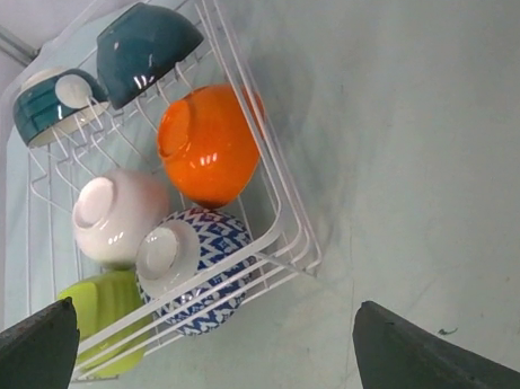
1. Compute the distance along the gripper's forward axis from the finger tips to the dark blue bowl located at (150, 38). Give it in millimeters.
377 mm
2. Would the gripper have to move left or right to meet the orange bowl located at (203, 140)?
Left
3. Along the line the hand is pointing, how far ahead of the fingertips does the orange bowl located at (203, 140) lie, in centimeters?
24.6 cm
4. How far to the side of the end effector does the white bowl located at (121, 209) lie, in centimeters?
Left by 9.1 cm
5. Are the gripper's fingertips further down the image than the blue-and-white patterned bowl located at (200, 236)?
Yes
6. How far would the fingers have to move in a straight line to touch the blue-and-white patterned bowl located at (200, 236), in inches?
9.8 in
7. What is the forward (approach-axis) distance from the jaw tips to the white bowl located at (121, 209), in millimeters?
244 mm
